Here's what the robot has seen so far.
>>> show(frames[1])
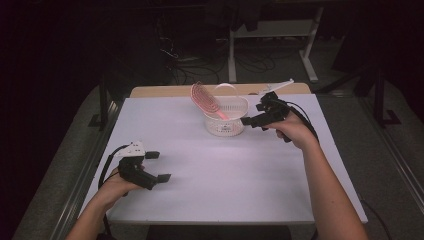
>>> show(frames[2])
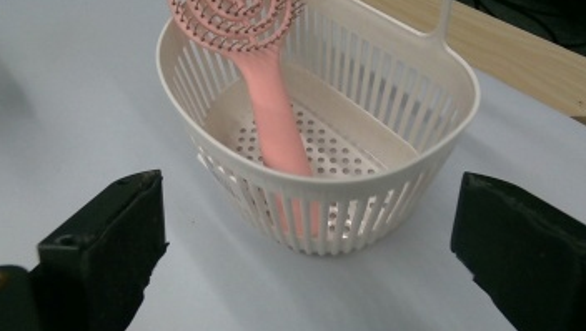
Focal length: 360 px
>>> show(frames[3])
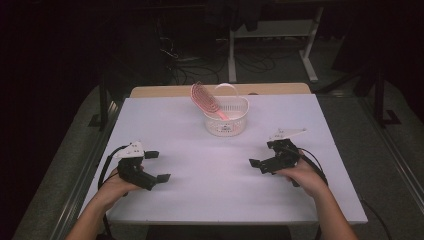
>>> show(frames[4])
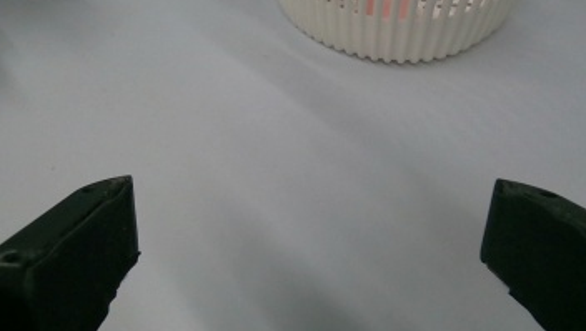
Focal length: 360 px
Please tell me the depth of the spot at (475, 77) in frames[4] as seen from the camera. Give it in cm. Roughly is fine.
about 20 centimeters
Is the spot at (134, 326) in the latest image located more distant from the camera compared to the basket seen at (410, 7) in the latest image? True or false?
false
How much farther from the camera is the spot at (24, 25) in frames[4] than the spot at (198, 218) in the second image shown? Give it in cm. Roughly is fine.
4 centimeters
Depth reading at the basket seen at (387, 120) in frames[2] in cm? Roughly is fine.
about 25 centimeters
